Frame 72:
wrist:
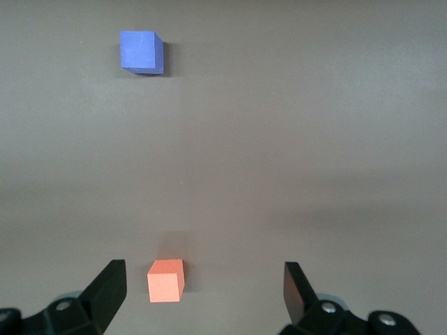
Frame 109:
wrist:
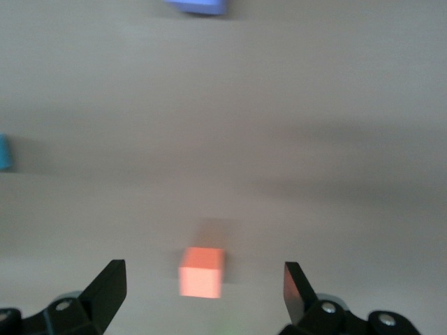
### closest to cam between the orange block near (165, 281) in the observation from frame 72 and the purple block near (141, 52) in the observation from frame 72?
the purple block

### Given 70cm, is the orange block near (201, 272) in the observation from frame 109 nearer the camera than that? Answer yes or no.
yes

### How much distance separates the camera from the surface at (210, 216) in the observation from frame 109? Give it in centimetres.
~49.0cm

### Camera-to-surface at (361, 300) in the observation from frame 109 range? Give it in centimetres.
~52.7cm

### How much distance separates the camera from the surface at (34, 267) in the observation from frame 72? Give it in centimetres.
~60.5cm

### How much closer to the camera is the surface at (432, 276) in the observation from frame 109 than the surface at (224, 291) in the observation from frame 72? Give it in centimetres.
11.6cm

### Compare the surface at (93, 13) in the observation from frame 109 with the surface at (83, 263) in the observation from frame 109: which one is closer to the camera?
the surface at (93, 13) in the observation from frame 109

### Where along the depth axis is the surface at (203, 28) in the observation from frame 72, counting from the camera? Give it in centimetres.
~50.9cm

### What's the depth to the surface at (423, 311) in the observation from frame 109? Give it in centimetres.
~52.2cm

